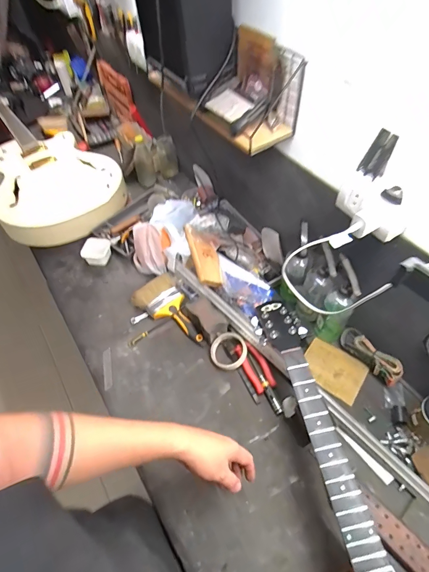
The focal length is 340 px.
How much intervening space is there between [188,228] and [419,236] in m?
0.568

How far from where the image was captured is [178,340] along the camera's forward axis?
86.1 cm

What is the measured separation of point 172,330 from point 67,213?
0.538m

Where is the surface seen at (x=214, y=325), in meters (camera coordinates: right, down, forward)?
(-0.001, 0.097, 0.824)

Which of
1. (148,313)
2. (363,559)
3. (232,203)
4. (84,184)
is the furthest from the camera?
(84,184)

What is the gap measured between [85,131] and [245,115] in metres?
1.013

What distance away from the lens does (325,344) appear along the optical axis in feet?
2.721

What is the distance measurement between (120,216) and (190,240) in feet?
1.115

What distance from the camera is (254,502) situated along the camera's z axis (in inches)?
25.15

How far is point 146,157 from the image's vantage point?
4.047 ft

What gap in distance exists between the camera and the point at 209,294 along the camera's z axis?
0.883m

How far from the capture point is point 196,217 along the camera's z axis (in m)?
1.014

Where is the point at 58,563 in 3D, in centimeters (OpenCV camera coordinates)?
(-10.6, 18.9, 23.3)

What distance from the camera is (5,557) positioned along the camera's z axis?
212 mm

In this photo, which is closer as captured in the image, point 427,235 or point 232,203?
point 427,235

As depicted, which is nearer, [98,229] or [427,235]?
[427,235]

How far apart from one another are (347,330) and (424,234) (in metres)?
0.318

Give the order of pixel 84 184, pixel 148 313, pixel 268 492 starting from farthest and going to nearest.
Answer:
pixel 84 184, pixel 148 313, pixel 268 492

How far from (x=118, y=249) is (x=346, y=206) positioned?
674 mm

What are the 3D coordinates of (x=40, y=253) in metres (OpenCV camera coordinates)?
(-0.598, -0.113, 1.166)

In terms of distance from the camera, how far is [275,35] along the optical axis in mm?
607

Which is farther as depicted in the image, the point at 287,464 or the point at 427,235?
the point at 287,464

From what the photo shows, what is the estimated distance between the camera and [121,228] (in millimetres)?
1048
